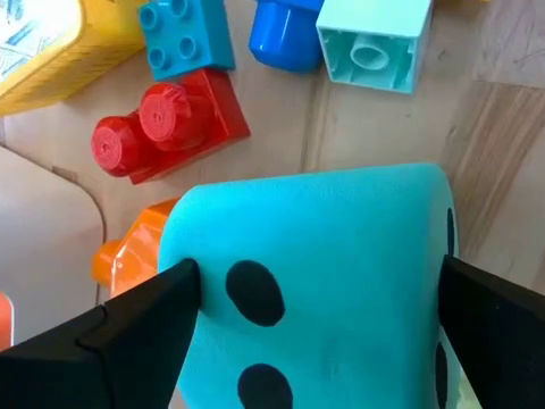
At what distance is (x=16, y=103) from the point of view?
181 millimetres

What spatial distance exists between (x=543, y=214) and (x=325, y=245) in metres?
0.091

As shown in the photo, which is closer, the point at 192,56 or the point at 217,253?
the point at 217,253

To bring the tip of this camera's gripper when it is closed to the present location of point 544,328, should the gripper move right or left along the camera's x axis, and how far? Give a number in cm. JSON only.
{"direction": "right", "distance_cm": 3.5}

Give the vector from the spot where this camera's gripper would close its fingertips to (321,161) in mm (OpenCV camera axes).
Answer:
(7, -38, 46)

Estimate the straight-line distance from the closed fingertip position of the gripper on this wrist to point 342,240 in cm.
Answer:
2.7

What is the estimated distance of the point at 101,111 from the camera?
199mm

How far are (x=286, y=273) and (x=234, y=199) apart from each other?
0.025m

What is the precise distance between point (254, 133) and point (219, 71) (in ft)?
0.097

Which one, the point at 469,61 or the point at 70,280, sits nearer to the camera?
the point at 469,61

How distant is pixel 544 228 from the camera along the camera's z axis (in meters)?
0.125

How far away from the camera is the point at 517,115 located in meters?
0.120

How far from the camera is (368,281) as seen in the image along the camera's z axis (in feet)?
0.272

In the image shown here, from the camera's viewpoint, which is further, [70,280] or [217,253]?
[70,280]

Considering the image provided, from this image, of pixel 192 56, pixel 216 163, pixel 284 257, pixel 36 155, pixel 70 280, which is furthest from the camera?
pixel 36 155

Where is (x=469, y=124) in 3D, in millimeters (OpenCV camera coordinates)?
(70, -28, 127)

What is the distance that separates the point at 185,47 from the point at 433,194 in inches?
4.30

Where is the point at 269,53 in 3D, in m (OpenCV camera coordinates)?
(-0.001, -0.051, 0.124)

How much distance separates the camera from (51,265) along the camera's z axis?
193mm

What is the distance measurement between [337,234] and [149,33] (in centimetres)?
11.7

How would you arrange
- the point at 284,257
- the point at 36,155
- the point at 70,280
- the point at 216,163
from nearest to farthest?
the point at 284,257 < the point at 216,163 < the point at 70,280 < the point at 36,155

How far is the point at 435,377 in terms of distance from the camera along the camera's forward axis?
8.7 cm

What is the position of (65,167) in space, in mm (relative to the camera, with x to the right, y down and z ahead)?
(-124, -22, 224)

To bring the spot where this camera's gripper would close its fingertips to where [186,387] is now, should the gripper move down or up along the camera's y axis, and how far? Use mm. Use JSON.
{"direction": "down", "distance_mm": 33}

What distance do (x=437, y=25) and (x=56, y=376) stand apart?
0.141m

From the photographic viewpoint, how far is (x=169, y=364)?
8.5 centimetres

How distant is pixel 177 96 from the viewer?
0.452 ft
